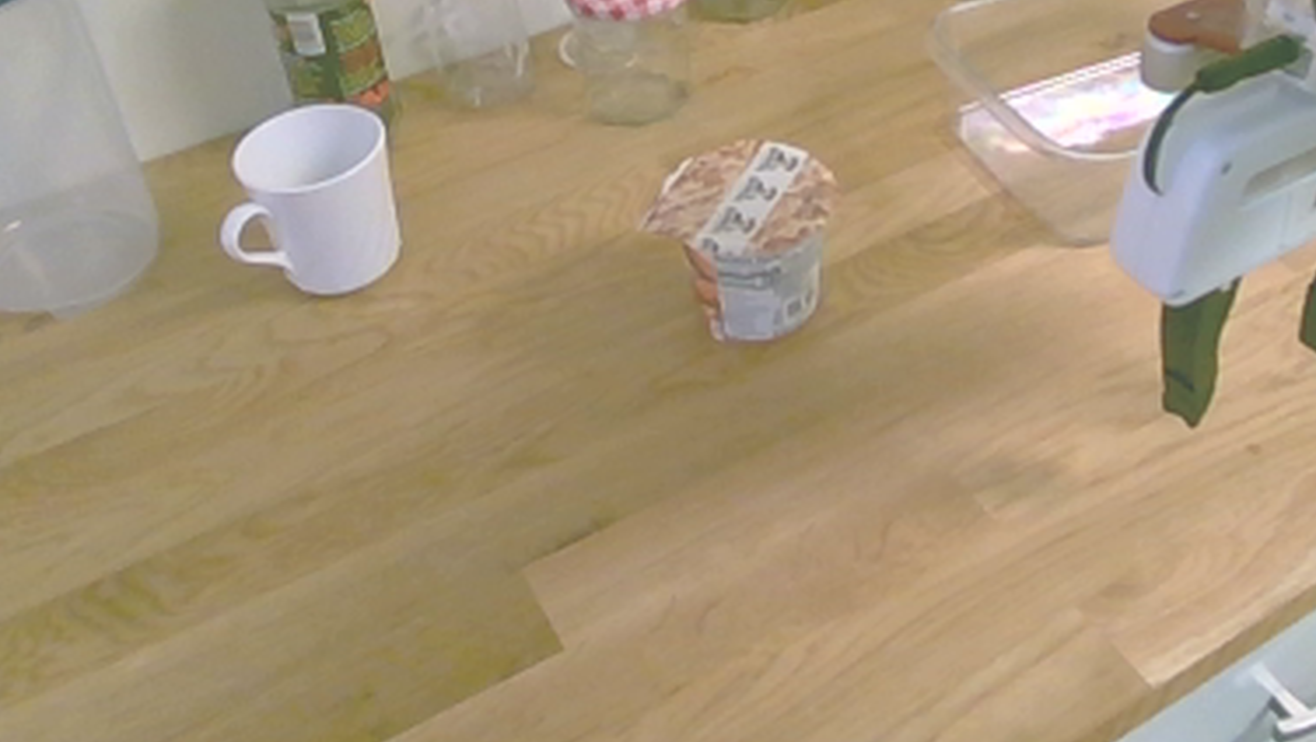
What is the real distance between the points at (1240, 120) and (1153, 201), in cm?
4.3
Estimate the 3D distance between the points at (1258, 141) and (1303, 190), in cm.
5.1
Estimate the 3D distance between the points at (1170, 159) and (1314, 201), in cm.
8.3
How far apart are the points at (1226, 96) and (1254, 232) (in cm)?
6.3
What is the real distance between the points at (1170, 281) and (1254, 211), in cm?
4.3
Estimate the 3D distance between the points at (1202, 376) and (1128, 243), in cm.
9.6
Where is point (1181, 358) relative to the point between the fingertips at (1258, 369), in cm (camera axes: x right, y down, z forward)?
-4.7, -1.0, -3.8
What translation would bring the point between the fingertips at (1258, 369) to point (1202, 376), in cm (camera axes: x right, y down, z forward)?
-4.1, -0.3, -4.6
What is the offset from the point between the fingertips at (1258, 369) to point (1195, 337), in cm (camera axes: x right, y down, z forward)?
-4.7, -2.1, -5.5
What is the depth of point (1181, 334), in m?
0.586
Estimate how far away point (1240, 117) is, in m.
0.497
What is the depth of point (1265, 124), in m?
0.498
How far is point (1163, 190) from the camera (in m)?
0.507
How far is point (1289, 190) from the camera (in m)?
0.529
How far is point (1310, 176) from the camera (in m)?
0.533
